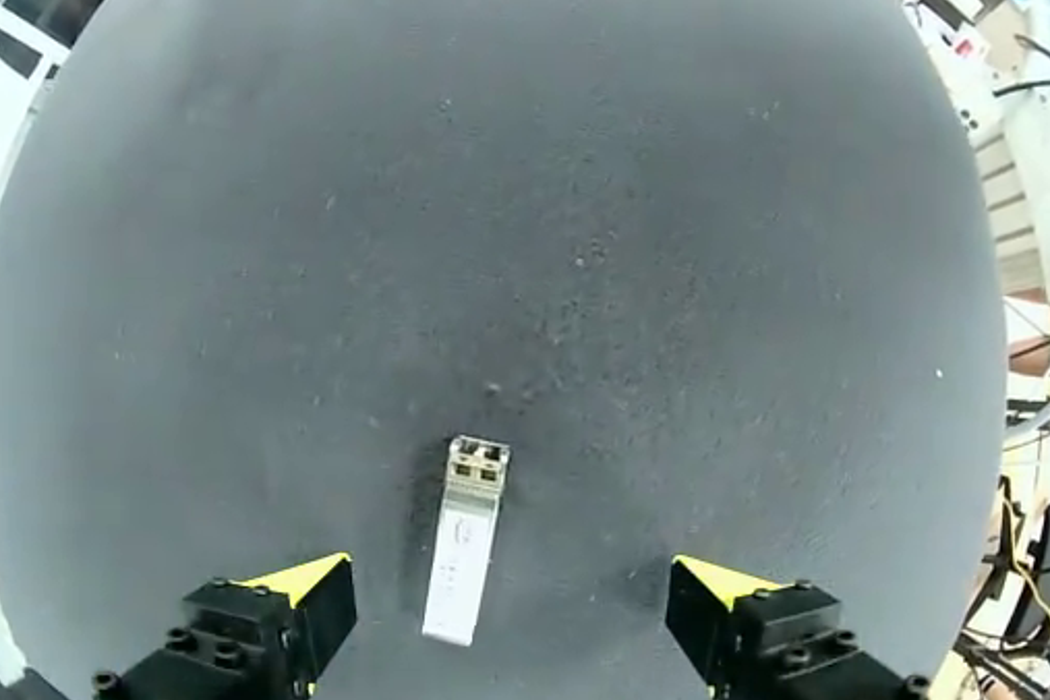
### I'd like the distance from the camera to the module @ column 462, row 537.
Somewhere near 100 millimetres.

